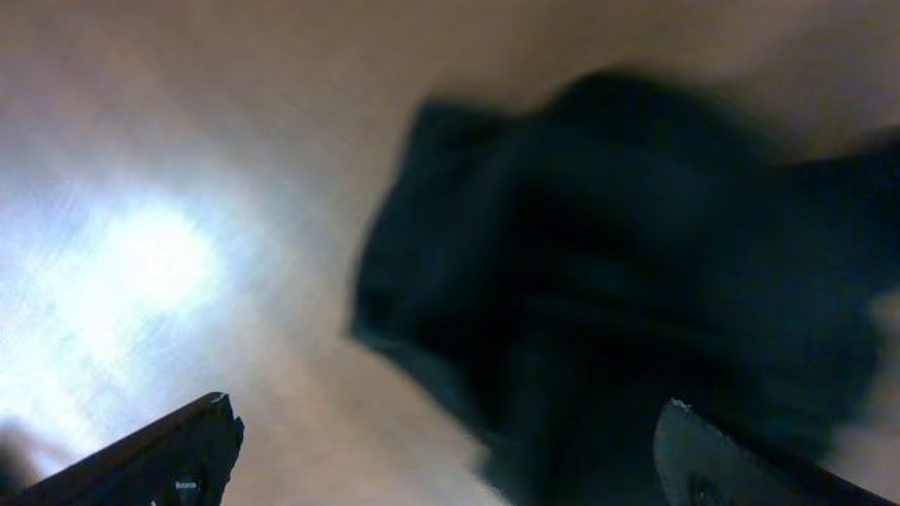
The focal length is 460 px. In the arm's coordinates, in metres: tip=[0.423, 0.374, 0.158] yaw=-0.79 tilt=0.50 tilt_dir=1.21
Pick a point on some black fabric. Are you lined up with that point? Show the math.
Black fabric: pixel (611, 271)
Spot straight below the gripper: (512, 322)
Offset right in the image ≈ 0.051 m
Offset up in the image ≈ 0.028 m
Image right, in the arm's axes = (cos(yaw), sin(yaw)) = (cos(-0.79), sin(-0.79)) = (0.704, -0.710)
Image up, in the arm's axes = (-sin(yaw), cos(yaw)) = (0.710, 0.704)
Move = offset right × image right + offset up × image up = 0.051 × (0.704, -0.710) + 0.028 × (0.710, 0.704) = (0.056, -0.016) m
Target = tip + move = (0.423, 0.374) + (0.056, -0.016) = (0.479, 0.358) m
Distance to move = √(0.056² + (-0.016)²) = 0.058 m
Lined up (within 0.02 m)? 0.058 ≥ 0.02, so no
